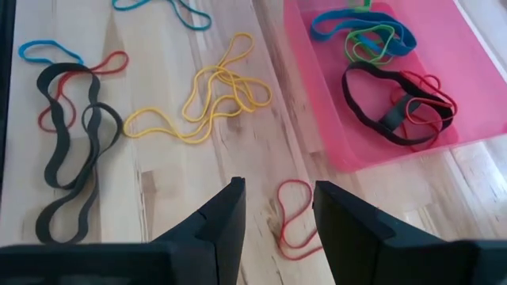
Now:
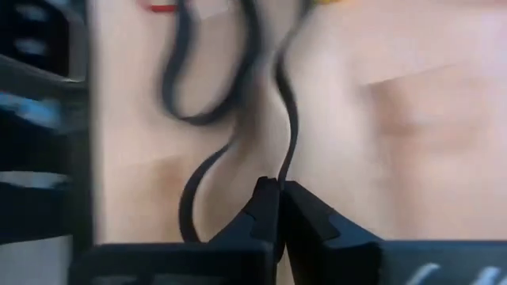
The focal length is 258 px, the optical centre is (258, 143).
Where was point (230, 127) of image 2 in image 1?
[86, 188]
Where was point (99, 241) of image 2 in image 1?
[1, 250]
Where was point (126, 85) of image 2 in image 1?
[31, 167]
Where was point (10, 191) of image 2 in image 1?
out of view
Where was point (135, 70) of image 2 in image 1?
[38, 159]
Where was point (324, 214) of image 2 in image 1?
on the gripper
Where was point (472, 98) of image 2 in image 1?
[180, 176]
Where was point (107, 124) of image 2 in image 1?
[16, 187]
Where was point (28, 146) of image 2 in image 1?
out of view
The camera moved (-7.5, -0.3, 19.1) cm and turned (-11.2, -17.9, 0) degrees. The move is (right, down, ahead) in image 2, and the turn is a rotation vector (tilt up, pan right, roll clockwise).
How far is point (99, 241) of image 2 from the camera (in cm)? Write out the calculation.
Same point in image 1: (1, 250)
Lens distortion: small
Corrected for the turn = (1, 250) rotated by (11.2, 17.9, 0) degrees = (134, 179)
Shift in y = 179 - 241 = -62 px
Pixels from centre = 179 - 143 = 36 px
Depth = (focal length * move down - pixels from centre * move ahead) / shift = (258 * (-0.3) - 36 * 19.1) / (-62) = (-77.4 - 687.6) / (-62) = -765 / (-62) = 12.3 cm
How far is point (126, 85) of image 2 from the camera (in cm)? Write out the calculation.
Same point in image 1: (31, 167)
Lens distortion: small
Corrected for the turn = (31, 167) rotated by (11.2, 17.9, 0) degrees = (146, 116)
Shift in y = 116 - 85 = 31 px
Pixels from centre = 116 - 143 = -27 px
Depth = (focal length * move down - pixels from centre * move ahead) / shift = (258 * (-0.3) - (-27) * 19.1) / 31 = (-77.4 - (-515.7)) / 31 = 438.3 / 31 = 14.1 cm
